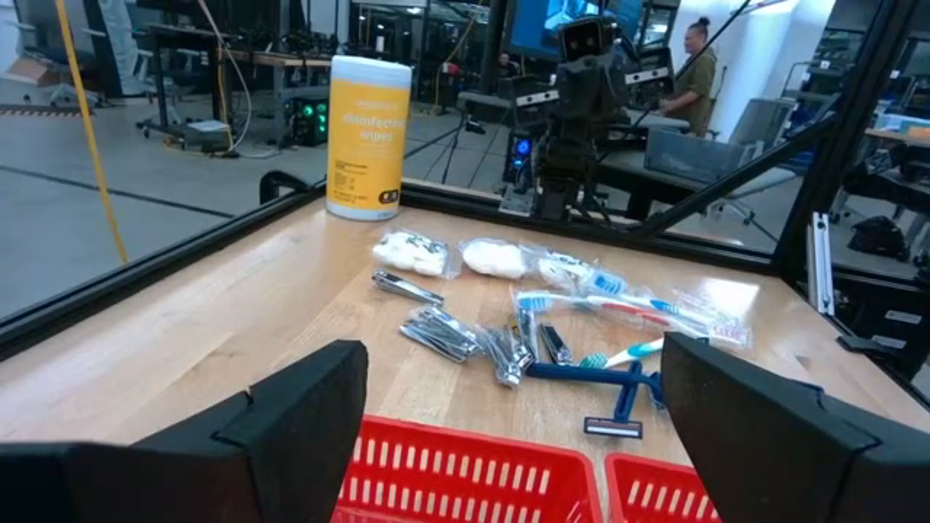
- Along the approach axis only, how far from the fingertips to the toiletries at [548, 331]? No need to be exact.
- about 30cm
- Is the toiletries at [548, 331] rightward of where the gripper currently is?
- yes
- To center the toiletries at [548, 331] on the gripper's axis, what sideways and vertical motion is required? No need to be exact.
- right 6cm and down 15cm
